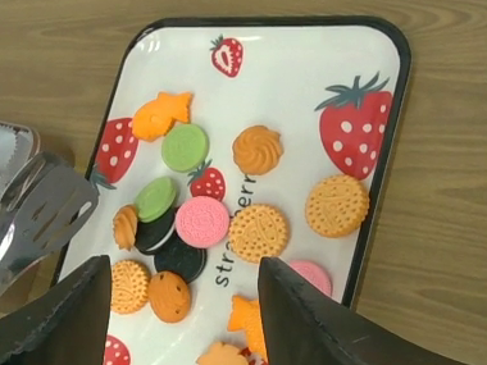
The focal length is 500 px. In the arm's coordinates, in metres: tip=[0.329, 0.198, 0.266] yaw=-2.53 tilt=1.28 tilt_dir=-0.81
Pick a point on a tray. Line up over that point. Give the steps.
Tray: pixel (295, 56)
Spot straight below the gripper: (340, 362)
Error right in the picture ≈ -0.003 m
Error up in the picture ≈ 0.248 m
Picture right, in the arm's axes = (cos(yaw), sin(yaw)) = (cos(-2.53), sin(-2.53)) = (-0.819, -0.574)
Picture up, in the arm's axes = (-sin(yaw), cos(yaw)) = (0.574, -0.819)
Move = error right · picture right + error up · picture up = -0.003 · (-0.819, -0.574) + 0.248 · (0.574, -0.819) = (0.145, -0.201) m
Target = tip + move = (0.329, 0.198) + (0.145, -0.201) = (0.474, -0.003) m
Length of the move = √(0.145² + (-0.201)²) = 0.248 m
Lined up before moving (within 0.02 m)? 0.248 ≥ 0.02, so no
